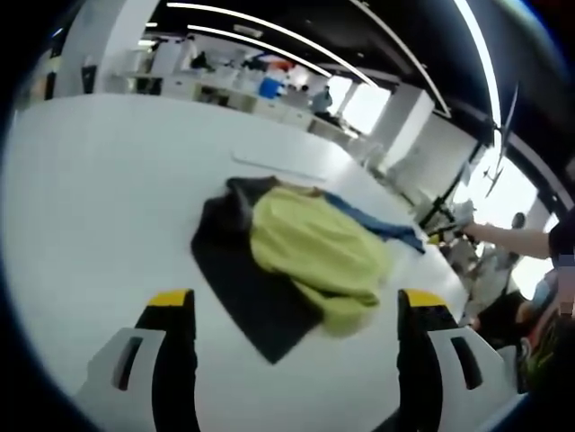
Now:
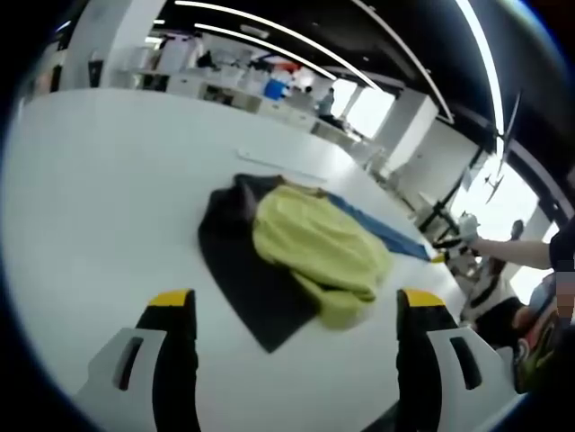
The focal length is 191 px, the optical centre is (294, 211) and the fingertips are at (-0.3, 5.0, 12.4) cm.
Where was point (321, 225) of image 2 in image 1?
[318, 227]
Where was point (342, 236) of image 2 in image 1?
[341, 238]
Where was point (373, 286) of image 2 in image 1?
[375, 290]
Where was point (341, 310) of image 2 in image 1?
[344, 316]
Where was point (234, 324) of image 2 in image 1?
[232, 333]
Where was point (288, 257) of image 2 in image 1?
[287, 265]
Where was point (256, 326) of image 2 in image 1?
[256, 336]
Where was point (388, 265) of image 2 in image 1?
[389, 264]
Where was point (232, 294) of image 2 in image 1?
[230, 304]
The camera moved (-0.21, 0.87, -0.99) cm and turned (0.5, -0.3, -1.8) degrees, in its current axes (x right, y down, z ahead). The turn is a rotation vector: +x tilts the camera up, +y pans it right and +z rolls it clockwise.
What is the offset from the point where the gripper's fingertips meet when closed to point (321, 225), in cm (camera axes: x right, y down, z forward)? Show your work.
Match in image 1: (318, 227)
Lens distortion: small
Without the rotation = (318, 227) rotated by (-0.5, 0.3, 1.8) degrees = (318, 229)
Shift in y = 229 - 225 = 4 px, too small to triangulate
Depth by eye: about 35.6 cm
Right of the camera: about 4.9 cm
Down from the camera: about 2.5 cm
From the fingertips = (right, down, depth) - fingertips = (4.9, 2.5, 35.6) - (-0.3, 5.0, 12.4) = (5.2, -2.5, 23.2) cm
Between the fingers? no
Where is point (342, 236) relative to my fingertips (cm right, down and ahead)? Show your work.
Match in image 1: (341, 238)
Lens distortion: small
Without the rotation = (341, 238) rotated by (-0.5, 0.3, 1.8) degrees = (341, 241)
Shift in y = 241 - 236 = 5 px, too small to triangulate
Depth by eye: about 34.1 cm
Right of the camera: about 8.8 cm
Down from the camera: about 4.5 cm
From the fingertips = (right, down, depth) - fingertips = (8.8, 4.5, 34.1) - (-0.3, 5.0, 12.4) = (9.1, -0.5, 21.7) cm
Between the fingers? no
